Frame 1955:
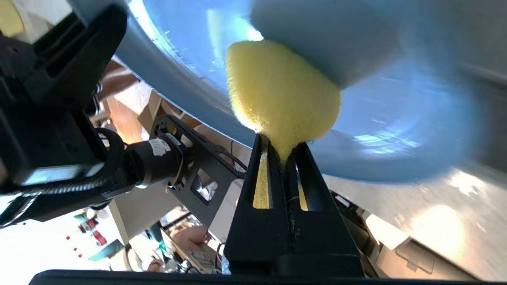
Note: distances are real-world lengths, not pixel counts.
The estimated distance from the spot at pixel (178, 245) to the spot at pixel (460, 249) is 173.6 centimeters.
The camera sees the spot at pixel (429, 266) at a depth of 110.5 centimeters.
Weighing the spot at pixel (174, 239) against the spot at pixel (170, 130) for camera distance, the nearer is the spot at pixel (170, 130).
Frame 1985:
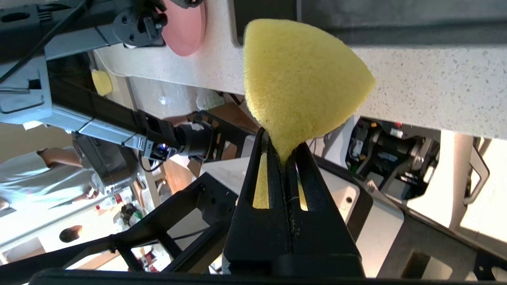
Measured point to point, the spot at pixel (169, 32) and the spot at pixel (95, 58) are 72.9 centimeters apart.
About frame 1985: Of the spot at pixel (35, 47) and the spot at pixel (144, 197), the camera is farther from the spot at pixel (144, 197).
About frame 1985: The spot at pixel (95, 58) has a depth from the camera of 115.6 centimeters.
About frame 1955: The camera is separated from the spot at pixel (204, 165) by 46.9 centimeters.
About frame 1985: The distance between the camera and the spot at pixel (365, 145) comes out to 111.0 centimeters.
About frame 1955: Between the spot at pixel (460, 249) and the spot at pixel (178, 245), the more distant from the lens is the spot at pixel (178, 245).
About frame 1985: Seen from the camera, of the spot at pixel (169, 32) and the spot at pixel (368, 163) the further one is the spot at pixel (368, 163).
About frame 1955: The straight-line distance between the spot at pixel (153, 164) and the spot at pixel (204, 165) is 8.7 centimeters.
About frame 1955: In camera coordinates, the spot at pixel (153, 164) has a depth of 43.5 centimeters.
